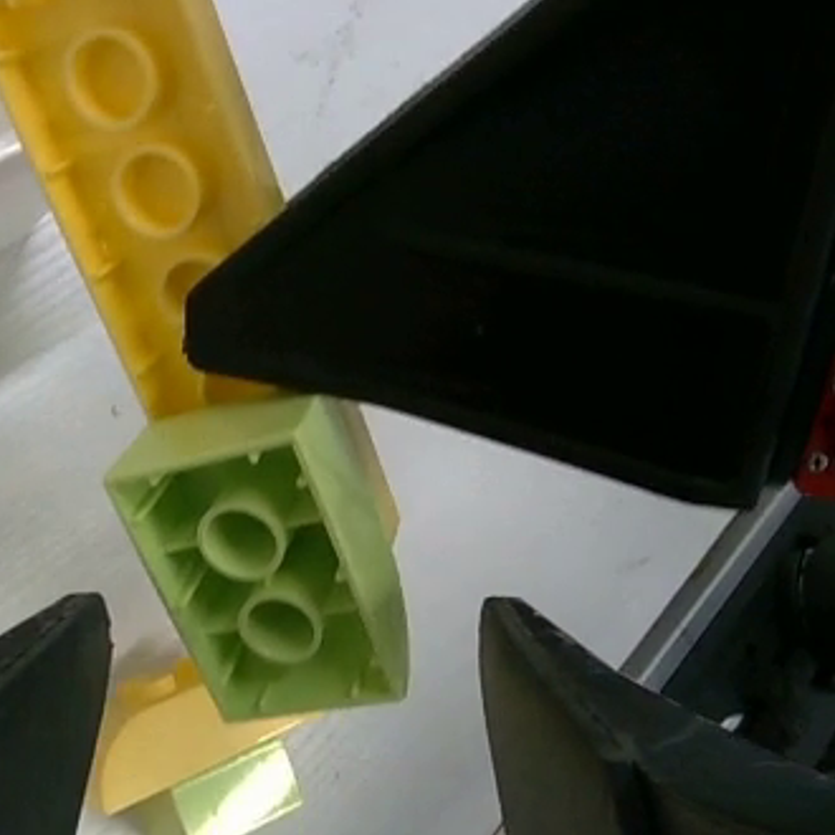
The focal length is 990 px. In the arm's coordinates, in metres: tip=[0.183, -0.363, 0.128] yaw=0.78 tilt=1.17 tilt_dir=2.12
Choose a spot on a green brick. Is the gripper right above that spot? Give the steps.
Green brick: at (246, 507)
Where the gripper would land: (306, 617)
Error right in the picture ≈ -0.014 m
Error up in the picture ≈ 0.013 m
Picture right, in the arm's axes = (cos(yaw), sin(yaw)) = (cos(0.78), sin(0.78)) = (0.711, 0.703)
Picture up, in the arm's axes = (-sin(yaw), cos(yaw)) = (-0.703, 0.711)
Move = error right × picture right + error up × picture up = -0.014 × (0.711, 0.703) + 0.013 × (-0.703, 0.711) = (-0.019, -0.001) m
Goal = tip + move = (0.183, -0.363) + (-0.019, -0.001) = (0.164, -0.364) m
Distance to move = √((-0.019)² + (-0.001)²) = 0.019 m
Lined up (within 0.02 m)? 0.019 < 0.02, so yes
